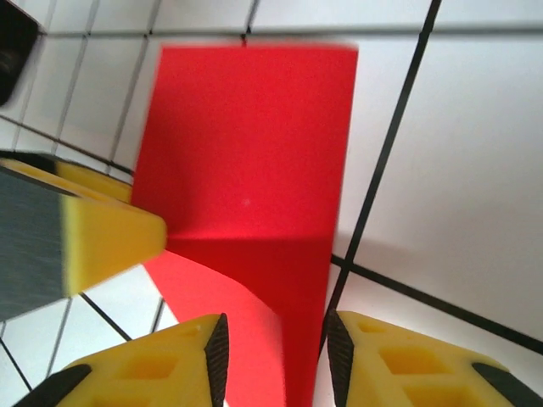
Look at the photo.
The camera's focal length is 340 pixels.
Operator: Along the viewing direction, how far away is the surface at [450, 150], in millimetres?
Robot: 124 mm.
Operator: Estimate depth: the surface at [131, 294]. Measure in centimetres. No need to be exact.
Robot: 22 cm.
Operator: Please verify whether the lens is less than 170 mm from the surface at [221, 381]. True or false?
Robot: True.
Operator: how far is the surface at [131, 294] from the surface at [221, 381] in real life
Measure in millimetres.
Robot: 149 mm.
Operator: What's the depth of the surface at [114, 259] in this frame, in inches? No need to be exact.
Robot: 5 in.
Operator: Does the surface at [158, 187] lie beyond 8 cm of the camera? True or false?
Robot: True.
